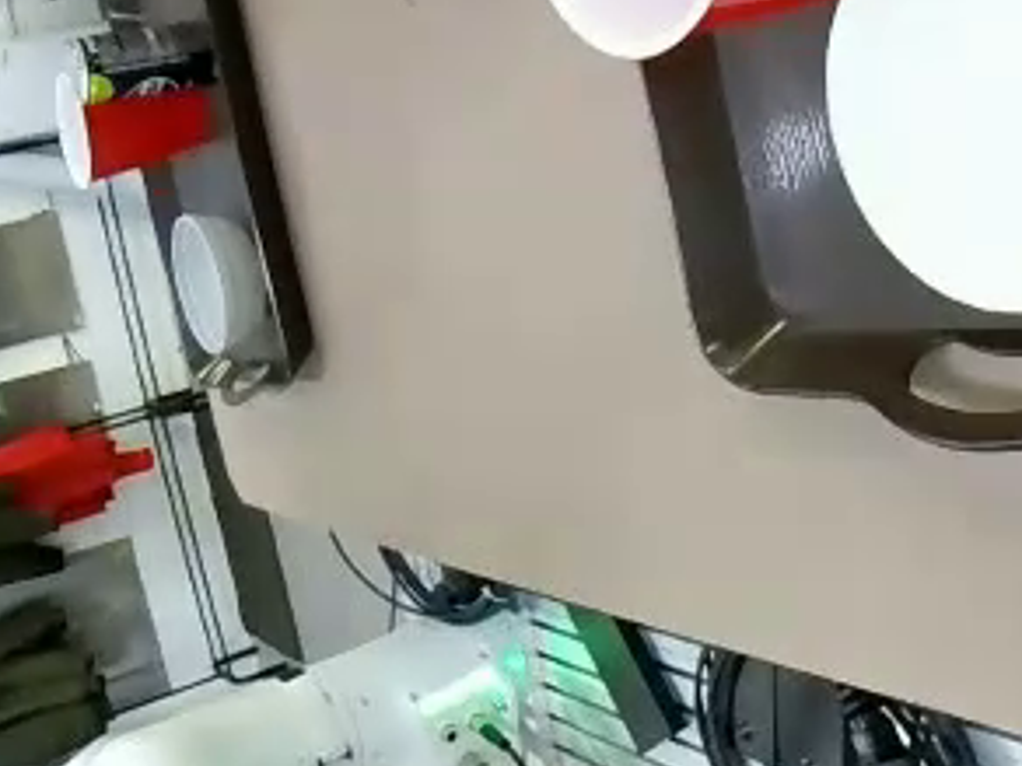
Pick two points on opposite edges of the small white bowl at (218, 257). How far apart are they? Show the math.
Physical size ≈ 10.7 cm
Opposite edges: (206, 217), (233, 351)
Size in pixels = sqrt((233 - 206)^2 + (351 - 217)^2) = 137 px
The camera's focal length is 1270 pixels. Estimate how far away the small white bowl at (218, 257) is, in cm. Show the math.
Depth = focal length * physical size / size in pixels = 1270 * 10.7 / 137 = 99.2 cm
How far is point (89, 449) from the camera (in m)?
4.297
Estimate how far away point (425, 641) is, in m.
1.185
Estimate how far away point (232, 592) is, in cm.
471.0
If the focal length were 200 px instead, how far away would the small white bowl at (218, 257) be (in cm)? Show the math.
Depth = focal length * physical size / size in pixels = 200 * 10.7 / 137 = 15.6 cm
